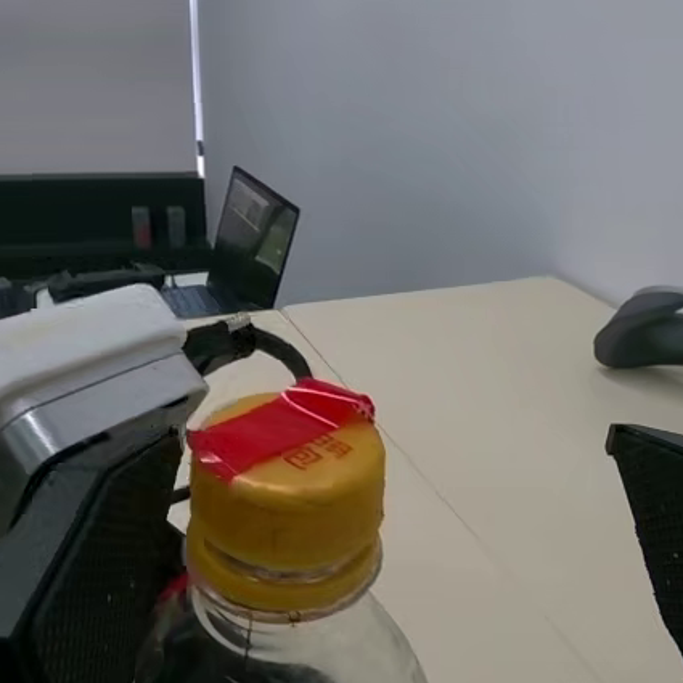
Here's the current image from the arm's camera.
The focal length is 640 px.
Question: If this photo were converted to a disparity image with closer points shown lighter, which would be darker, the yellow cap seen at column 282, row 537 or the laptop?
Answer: the laptop

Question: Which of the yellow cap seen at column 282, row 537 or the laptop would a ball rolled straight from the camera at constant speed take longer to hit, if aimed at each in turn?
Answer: the laptop

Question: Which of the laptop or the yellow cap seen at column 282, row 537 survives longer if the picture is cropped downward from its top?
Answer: the yellow cap

